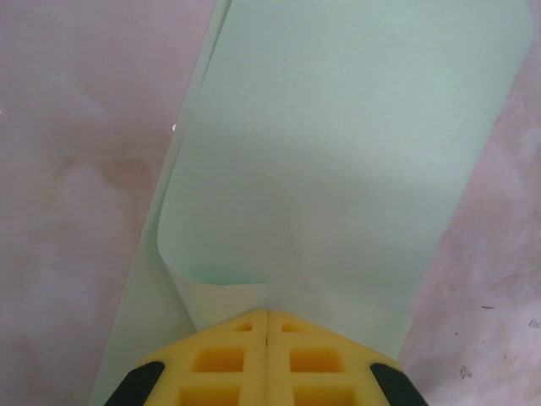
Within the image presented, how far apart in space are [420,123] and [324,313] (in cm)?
6.5

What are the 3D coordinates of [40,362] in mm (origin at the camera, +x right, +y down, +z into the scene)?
(-49, 34, 71)

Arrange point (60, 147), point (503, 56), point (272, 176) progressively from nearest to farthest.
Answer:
point (60, 147) → point (272, 176) → point (503, 56)

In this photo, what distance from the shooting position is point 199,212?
77mm

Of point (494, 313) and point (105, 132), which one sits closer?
point (105, 132)

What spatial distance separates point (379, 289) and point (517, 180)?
75mm

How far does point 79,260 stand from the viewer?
6.9cm

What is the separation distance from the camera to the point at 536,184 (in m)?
0.137

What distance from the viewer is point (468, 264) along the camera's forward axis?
0.131 metres

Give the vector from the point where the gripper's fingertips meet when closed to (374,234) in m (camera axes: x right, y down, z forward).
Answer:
(0.033, -0.025, 0.009)

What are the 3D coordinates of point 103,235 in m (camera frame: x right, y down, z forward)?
(-0.034, 0.006, 0.070)

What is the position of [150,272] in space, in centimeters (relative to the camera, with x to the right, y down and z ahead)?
(-2.6, 1.5, 7.6)

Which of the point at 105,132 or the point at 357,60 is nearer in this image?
the point at 105,132

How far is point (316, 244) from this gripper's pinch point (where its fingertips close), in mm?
27

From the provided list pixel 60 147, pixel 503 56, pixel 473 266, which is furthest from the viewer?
pixel 473 266

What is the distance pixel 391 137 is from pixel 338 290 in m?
0.048

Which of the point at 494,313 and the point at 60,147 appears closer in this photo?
the point at 60,147

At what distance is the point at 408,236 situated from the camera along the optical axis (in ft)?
0.363

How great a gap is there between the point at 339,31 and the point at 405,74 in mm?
25

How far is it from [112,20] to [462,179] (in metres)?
0.115

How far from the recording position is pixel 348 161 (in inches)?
3.60

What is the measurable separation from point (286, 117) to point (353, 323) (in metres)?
0.071

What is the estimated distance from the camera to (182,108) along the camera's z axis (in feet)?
0.228

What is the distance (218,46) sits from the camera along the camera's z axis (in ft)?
0.227

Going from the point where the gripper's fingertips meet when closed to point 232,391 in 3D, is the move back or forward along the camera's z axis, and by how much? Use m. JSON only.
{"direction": "back", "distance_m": 0.035}

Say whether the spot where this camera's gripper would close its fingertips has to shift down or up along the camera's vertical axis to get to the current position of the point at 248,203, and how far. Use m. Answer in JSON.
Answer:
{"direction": "up", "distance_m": 0.035}

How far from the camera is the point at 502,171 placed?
0.409ft
